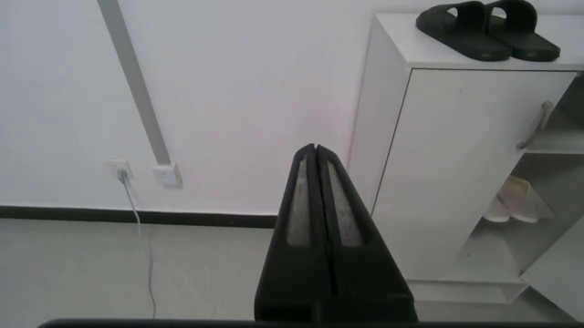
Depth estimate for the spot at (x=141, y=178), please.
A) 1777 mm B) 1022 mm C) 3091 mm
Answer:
B)
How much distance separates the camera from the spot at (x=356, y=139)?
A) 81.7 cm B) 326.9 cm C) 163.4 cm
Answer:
A)
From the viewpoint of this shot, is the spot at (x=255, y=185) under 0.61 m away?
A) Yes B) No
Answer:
B)
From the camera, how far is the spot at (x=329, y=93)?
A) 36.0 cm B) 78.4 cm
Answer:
B)
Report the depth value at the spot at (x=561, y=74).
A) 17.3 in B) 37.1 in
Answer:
A)
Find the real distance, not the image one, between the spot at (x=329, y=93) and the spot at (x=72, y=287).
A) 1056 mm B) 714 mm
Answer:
A)
